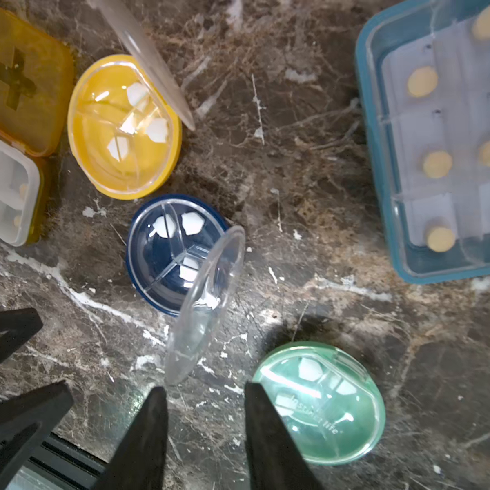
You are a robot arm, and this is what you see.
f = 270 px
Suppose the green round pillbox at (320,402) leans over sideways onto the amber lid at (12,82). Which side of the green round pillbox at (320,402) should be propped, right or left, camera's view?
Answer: left
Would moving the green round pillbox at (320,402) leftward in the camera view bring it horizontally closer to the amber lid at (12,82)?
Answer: yes
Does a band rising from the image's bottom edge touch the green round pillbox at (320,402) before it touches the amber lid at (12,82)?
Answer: yes
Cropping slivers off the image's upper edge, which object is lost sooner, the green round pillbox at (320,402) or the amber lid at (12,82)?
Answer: the amber lid
